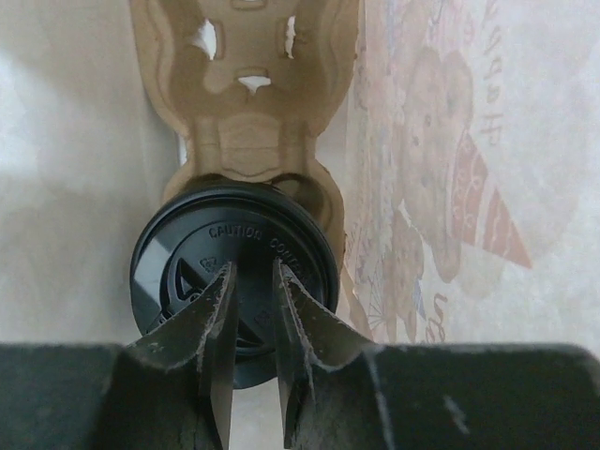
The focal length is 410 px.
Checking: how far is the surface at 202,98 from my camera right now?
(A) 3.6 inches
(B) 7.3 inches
B
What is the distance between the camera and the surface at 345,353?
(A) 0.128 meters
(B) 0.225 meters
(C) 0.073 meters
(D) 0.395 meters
C
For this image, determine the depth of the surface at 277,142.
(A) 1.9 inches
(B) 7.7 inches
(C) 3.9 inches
B
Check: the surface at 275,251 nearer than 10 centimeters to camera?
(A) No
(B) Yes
A
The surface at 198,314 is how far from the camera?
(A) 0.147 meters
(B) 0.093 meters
B
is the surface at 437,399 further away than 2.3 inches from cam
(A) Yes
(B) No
B
